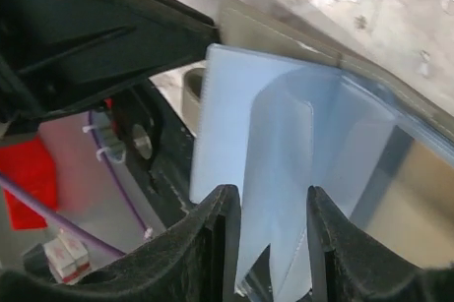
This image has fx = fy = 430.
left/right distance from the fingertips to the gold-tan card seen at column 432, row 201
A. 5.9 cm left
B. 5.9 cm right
B
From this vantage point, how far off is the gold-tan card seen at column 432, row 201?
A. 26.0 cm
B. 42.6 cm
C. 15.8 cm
C
